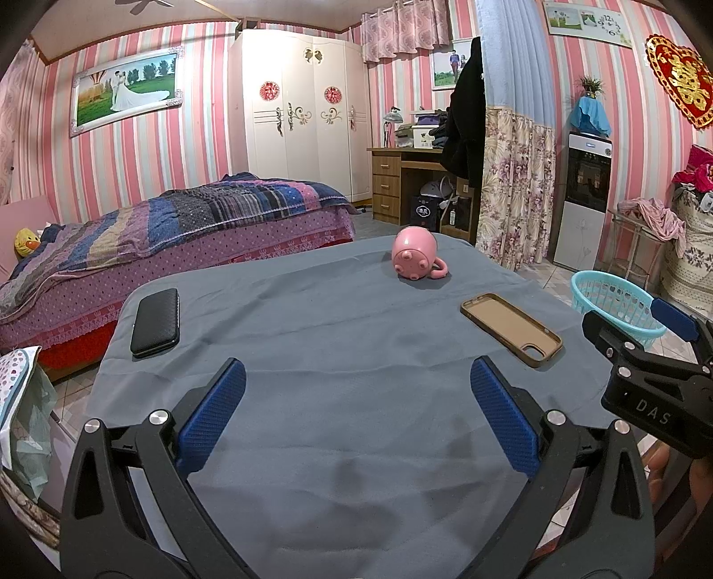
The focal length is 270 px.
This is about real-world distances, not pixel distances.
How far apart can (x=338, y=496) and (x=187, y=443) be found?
15.2 centimetres

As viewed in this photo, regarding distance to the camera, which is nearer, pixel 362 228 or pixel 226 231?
pixel 226 231

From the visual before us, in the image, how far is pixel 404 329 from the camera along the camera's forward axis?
0.338 metres

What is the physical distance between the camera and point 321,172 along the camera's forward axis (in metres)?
2.820

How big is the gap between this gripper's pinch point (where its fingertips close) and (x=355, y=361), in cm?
16.9

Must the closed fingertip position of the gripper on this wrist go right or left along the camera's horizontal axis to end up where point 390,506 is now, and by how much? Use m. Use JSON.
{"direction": "right", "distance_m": 0.025}

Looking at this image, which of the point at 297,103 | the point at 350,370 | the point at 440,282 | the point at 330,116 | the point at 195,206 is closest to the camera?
the point at 350,370

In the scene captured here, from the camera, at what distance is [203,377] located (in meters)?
0.264

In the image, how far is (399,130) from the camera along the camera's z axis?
8.460 ft

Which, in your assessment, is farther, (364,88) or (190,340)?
(364,88)

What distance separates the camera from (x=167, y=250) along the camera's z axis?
0.935 meters

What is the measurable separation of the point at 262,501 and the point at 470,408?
20.0 centimetres

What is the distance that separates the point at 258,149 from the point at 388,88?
169.3 centimetres

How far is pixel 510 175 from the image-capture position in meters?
1.137

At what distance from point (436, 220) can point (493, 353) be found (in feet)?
7.171

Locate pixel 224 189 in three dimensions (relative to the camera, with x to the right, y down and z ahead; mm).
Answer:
(-804, -573, 1484)

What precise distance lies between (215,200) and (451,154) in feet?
5.265

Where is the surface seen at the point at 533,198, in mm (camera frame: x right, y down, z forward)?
(1088, -521, 1385)

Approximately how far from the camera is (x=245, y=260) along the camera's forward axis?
1.186 m

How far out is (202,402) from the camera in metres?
0.077

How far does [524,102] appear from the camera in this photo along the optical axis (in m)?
0.993

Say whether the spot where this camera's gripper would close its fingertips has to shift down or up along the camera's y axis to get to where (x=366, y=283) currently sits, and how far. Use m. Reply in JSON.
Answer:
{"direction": "up", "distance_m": 0.035}

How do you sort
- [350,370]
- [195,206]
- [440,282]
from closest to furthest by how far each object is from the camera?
[350,370]
[440,282]
[195,206]

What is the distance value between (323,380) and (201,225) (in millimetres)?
1042

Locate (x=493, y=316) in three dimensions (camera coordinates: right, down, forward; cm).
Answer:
(19.1, 4.6, 34.9)

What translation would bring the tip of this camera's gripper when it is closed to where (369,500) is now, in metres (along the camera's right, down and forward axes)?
(0.010, 0.124, 0.025)
